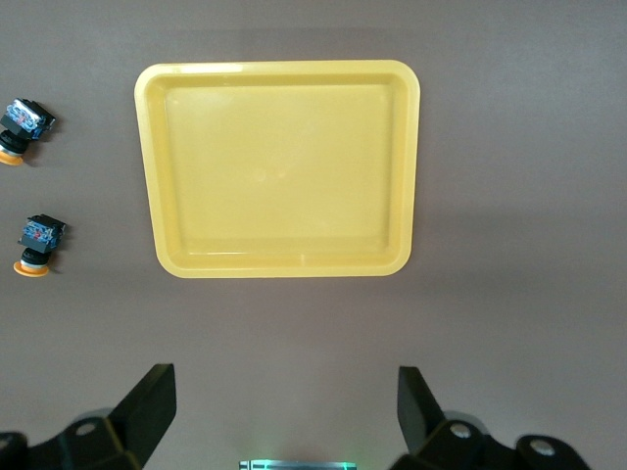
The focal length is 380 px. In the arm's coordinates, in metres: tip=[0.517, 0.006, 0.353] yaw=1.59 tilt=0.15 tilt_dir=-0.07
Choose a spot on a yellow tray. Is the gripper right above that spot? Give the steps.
Yellow tray: at (279, 164)
Where the gripper would land: (308, 212)
Offset right in the picture ≈ -0.037 m
Offset up in the picture ≈ 0.065 m
Picture right, in the arm's axes = (cos(yaw), sin(yaw)) = (cos(1.59), sin(1.59)) = (-0.019, 1.000)
Picture up, in the arm's axes = (-sin(yaw), cos(yaw)) = (-1.000, -0.019)
Move = offset right · picture right + offset up · picture up = -0.037 · (-0.019, 1.000) + 0.065 · (-1.000, -0.019) = (-0.064, -0.038) m
Target = tip + move = (0.517, 0.006) + (-0.064, -0.038) = (0.453, -0.032) m
Distance to move = √((-0.064)² + (-0.038)²) = 0.074 m
Lined up (within 0.02 m)? 0.074 ≥ 0.02, so no
